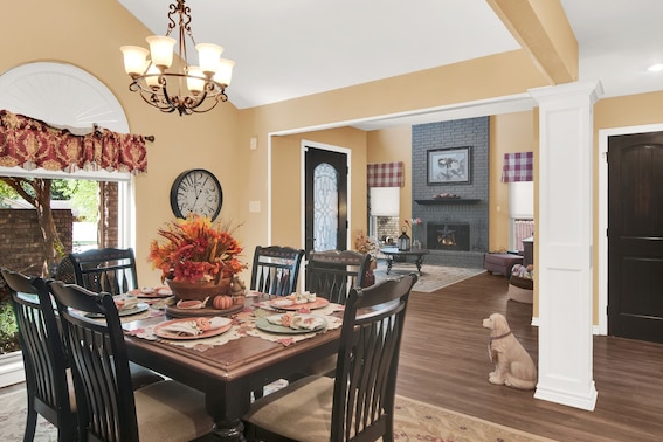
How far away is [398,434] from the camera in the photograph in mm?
2558

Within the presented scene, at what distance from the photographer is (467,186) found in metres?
9.61

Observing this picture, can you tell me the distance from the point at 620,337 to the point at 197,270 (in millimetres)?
4266

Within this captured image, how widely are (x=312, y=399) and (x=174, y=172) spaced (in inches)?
128

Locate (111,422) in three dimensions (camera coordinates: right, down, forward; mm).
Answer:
(-792, 726, 1594)

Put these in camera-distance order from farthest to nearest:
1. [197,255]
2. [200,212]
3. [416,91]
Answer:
[200,212]
[416,91]
[197,255]

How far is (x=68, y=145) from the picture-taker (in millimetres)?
3525

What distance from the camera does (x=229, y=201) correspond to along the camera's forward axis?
16.8ft

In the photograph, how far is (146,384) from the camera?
2213 millimetres

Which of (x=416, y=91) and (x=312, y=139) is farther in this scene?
(x=312, y=139)

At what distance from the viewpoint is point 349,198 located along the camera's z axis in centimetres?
681

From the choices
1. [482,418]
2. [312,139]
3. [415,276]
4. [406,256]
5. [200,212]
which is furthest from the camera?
[406,256]

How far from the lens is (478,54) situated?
3551 millimetres

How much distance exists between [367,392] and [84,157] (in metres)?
3.12

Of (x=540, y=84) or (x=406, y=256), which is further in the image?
(x=406, y=256)

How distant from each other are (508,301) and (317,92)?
3819 mm

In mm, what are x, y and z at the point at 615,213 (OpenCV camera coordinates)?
(2760, -75, 4453)

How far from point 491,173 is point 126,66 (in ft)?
27.1

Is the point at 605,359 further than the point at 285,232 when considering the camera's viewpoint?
No

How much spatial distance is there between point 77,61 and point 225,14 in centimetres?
129

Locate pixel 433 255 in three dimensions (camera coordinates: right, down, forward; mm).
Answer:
(2213, 752, 9863)

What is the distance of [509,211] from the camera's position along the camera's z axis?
30.2 feet

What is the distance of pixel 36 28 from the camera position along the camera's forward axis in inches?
133
